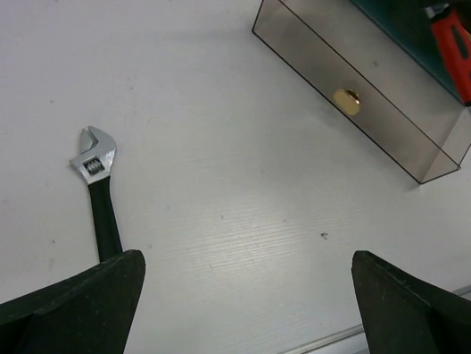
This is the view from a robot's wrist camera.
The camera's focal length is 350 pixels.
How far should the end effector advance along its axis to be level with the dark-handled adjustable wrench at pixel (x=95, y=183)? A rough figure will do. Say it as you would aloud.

One hundred seventy-two millimetres.

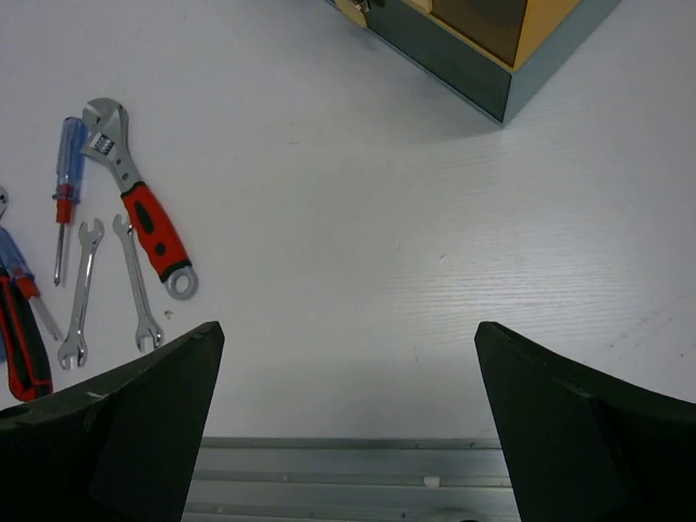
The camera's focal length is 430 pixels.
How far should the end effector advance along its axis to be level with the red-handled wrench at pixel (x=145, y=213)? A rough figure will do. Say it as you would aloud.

Two hundred thirty-seven millimetres.

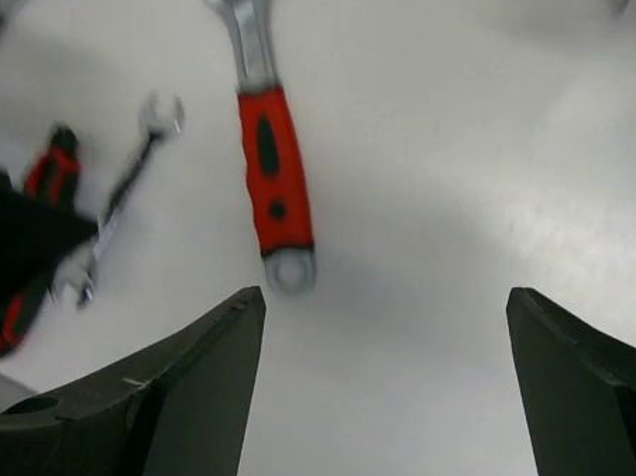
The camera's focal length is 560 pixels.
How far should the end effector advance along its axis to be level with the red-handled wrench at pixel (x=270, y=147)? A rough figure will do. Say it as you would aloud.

One hundred seventy-three millimetres.

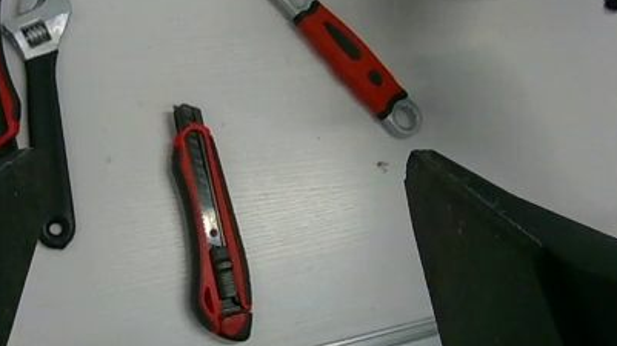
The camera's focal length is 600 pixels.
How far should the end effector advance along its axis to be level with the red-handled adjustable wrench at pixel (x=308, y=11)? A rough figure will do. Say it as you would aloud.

Two hundred seventy millimetres.

